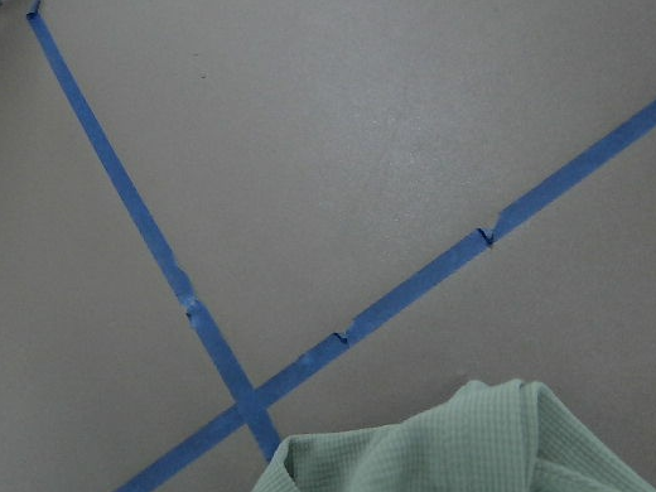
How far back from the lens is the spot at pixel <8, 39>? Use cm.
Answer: Somewhere near 41 cm.
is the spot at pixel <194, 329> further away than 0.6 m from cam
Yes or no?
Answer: no
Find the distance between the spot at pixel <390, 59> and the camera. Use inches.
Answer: About 12 in.
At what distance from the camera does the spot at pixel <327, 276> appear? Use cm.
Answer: Its depth is about 27 cm.
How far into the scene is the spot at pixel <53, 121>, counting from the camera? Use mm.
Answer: Roughly 363 mm.
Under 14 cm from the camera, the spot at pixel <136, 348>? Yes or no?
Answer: no
